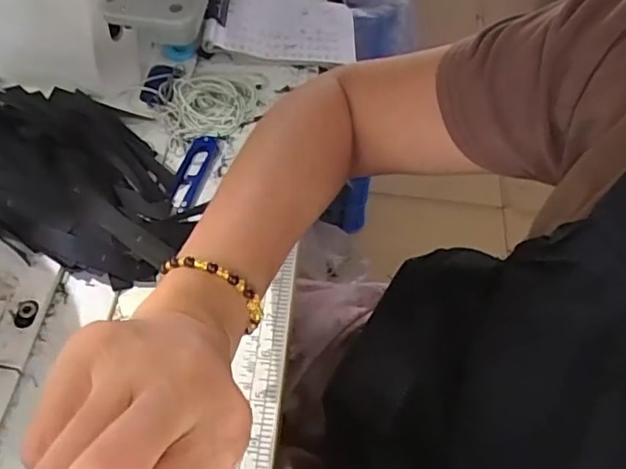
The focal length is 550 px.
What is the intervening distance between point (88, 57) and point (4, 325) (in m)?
0.227

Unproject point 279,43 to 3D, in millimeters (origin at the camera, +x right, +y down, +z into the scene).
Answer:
(-32, -184, 512)

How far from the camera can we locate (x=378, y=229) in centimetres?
123.7

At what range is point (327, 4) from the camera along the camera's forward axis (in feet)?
1.822

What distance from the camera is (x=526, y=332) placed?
0.278 m

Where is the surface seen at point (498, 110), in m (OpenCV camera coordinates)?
(0.095, -0.064, 0.286)

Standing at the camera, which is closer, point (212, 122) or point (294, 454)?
point (212, 122)

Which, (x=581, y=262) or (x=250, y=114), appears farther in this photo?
(x=250, y=114)

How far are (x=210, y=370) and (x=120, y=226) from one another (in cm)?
22.4

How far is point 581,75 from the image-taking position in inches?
9.60

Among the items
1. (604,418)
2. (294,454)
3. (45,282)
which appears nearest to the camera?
(604,418)

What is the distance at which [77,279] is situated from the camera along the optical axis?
1.184ft

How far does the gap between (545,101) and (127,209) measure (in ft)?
0.913

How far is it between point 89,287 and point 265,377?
0.133 meters

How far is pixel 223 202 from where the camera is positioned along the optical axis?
290 millimetres

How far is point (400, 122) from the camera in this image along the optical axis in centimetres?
33.3

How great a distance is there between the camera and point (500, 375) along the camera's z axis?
299 millimetres

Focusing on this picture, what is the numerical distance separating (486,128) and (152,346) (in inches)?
8.23

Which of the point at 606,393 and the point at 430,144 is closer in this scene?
the point at 606,393

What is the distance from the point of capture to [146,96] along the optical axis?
18.38 inches

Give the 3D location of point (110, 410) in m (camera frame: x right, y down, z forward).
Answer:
(-0.057, 0.050, 0.155)

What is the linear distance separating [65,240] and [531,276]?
278 millimetres

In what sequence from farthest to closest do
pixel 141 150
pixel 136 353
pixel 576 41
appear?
pixel 141 150 > pixel 576 41 > pixel 136 353
